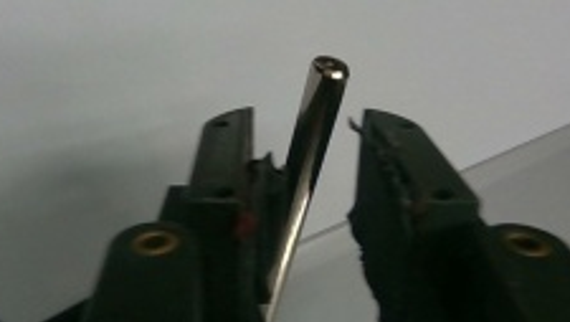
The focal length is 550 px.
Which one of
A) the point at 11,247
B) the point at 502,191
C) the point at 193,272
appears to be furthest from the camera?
the point at 502,191

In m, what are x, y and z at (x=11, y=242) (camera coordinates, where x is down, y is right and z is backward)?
(0.016, -0.056, -0.109)

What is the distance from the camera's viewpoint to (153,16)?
0.153m

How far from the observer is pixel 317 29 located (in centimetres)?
18.8

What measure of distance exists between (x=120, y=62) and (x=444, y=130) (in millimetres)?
116

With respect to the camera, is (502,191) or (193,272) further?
(502,191)

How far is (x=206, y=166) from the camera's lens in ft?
0.269

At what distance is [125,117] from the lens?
13.4 cm

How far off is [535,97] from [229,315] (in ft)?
0.694

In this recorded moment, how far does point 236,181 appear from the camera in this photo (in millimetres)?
79

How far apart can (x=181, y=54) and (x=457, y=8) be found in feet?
0.470

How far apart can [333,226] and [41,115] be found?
0.262ft

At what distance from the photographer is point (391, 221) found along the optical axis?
0.262 feet

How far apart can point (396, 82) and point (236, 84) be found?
0.066 metres

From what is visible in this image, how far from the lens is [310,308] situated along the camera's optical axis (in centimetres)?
13.6

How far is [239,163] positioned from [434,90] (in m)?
0.140

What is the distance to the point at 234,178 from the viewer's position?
3.15 inches

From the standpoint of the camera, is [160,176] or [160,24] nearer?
[160,176]

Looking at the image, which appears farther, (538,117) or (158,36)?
(538,117)

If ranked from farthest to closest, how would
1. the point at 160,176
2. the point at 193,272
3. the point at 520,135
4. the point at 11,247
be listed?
the point at 520,135 → the point at 160,176 → the point at 11,247 → the point at 193,272

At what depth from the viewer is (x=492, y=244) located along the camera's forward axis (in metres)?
0.070

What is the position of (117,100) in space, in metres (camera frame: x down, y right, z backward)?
(-0.015, -0.042, -0.135)

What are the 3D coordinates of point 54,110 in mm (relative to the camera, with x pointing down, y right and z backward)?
(-12, -54, -126)
